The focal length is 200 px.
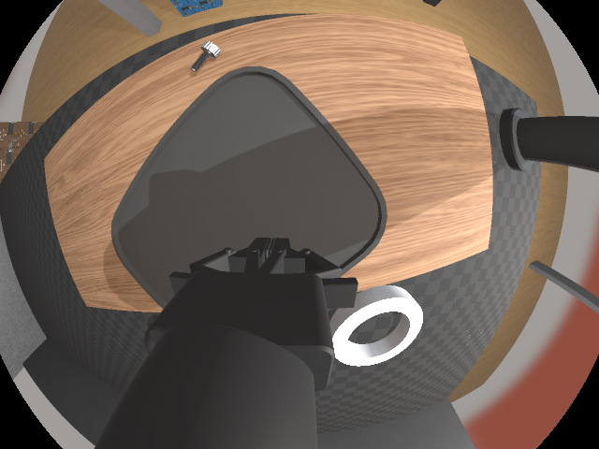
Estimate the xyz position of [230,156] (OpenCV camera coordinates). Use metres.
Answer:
(-0.058, -0.057, 0.157)

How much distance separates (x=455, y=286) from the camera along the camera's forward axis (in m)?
0.207

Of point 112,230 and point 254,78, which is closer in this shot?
point 254,78

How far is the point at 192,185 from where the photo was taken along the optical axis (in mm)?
162

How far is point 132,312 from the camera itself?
0.685 feet

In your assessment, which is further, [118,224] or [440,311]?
[440,311]

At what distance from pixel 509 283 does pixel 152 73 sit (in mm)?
613

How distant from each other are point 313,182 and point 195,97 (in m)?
0.136

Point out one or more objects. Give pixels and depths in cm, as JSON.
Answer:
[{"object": "bolt", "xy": [207, 52], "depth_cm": 12.1}, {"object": "tray", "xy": [246, 184], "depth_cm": 16.4}]

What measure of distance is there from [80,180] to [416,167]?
0.404 m

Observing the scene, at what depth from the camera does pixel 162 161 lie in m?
0.154

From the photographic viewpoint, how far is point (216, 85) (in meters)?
0.132

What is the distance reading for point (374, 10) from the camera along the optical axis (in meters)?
0.750

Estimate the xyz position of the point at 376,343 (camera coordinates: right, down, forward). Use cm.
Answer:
(10.0, 15.4, 21.8)

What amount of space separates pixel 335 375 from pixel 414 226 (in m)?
0.240

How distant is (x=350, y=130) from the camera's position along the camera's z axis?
0.156 metres

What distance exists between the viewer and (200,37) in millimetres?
125

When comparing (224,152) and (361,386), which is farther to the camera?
(361,386)
